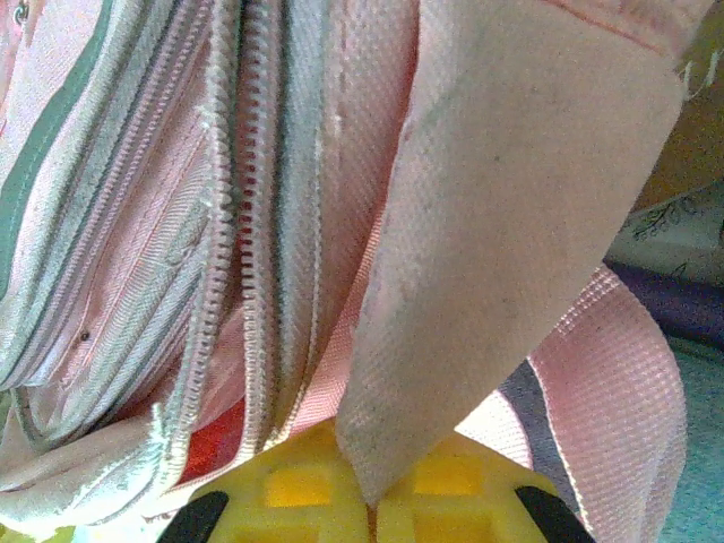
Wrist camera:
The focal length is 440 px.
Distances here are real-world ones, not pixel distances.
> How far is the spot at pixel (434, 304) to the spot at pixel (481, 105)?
Around 0.029 metres, point to point.
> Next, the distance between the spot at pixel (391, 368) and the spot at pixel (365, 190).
Around 0.031 metres, point to point.
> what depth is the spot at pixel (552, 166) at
It's 0.065 metres away.
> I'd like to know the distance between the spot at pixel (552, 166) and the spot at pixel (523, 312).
Roughly 0.023 metres.
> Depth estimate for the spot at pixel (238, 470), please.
I'd say 0.070 metres.
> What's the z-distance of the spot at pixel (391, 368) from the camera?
0.067 metres.
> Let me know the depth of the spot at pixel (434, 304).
About 0.065 metres from the camera.
